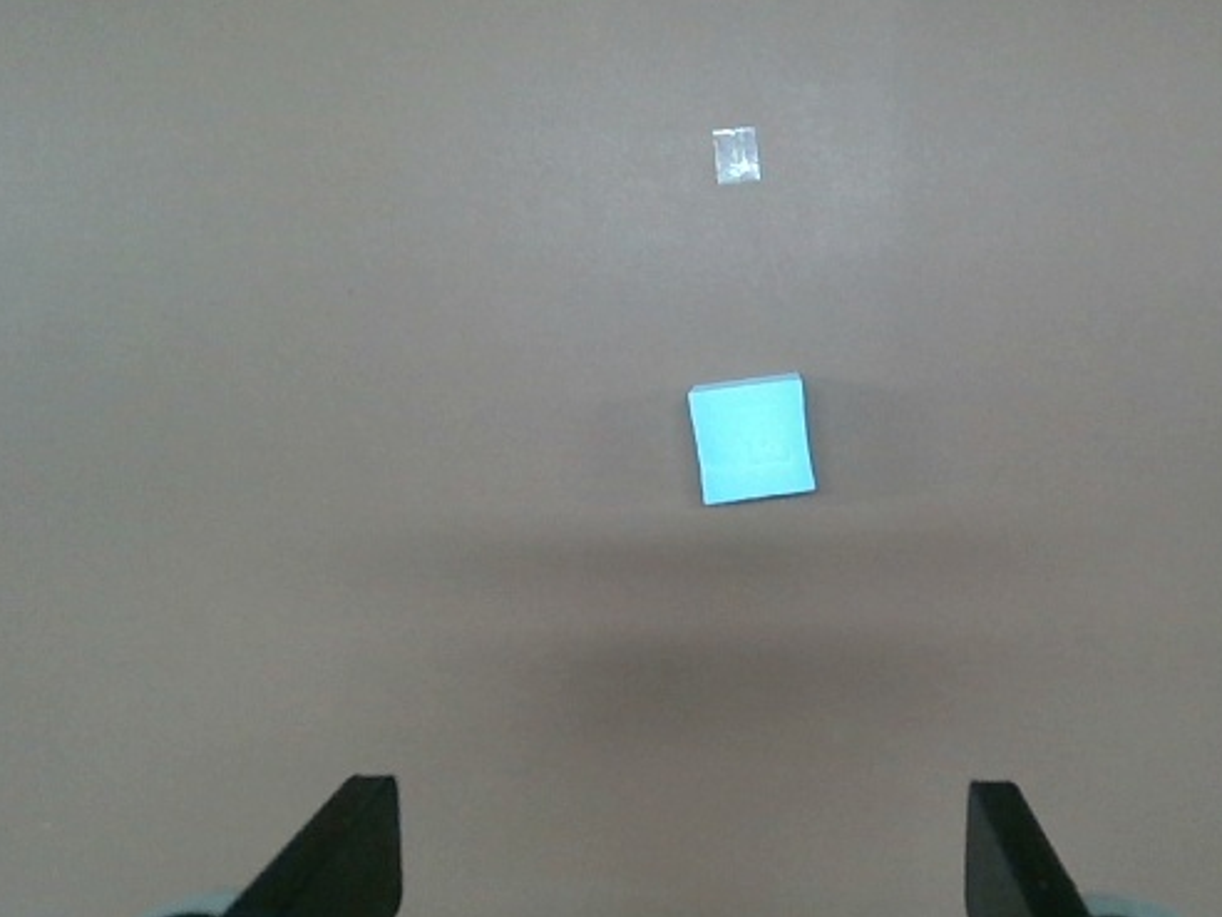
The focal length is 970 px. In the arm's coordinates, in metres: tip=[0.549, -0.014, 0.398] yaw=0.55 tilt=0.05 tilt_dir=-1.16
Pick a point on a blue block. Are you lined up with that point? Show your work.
Blue block: at (753, 456)
Going straight down, the gripper lands at: (733, 462)
Offset right in the image ≈ 0.011 m
Offset up in the image ≈ 0.004 m
Image right, in the arm's axes = (cos(yaw), sin(yaw)) = (cos(0.55), sin(0.55)) = (0.853, 0.523)
Image up, in the arm's axes = (-sin(yaw), cos(yaw)) = (-0.523, 0.853)
Move = offset right · image right + offset up · image up = 0.011 · (0.853, 0.523) + 0.004 · (-0.523, 0.853) = (0.007, 0.009) m
New position = tip + move = (0.549, -0.014) + (0.007, 0.009) = (0.556, -0.005) m
Length of the move = √(0.007² + 0.009²) = 0.011 m
Lined up (within 0.02 m)? 0.011 < 0.02, so yes
